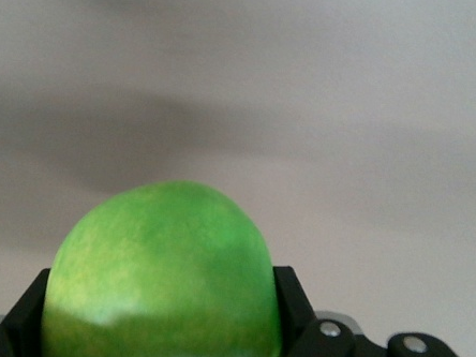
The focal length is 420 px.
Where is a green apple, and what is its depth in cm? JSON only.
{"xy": [161, 295], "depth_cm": 11.1}
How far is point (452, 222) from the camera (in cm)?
30.7
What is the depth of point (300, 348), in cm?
10.0
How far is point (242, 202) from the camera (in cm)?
31.2
